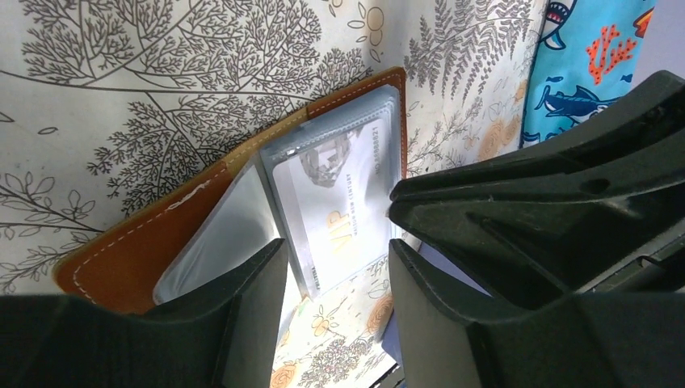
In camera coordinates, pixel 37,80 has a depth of eight centimetres.
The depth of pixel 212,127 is twelve centimetres.
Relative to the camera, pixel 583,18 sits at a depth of twenty-six centimetres.
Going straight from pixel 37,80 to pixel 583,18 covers thirty-three centimetres.
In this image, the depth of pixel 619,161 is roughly twelve centimetres.
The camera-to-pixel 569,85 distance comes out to thirty centimetres.
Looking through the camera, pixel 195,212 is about twelve centimetres away.
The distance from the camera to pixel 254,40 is twelve centimetres.
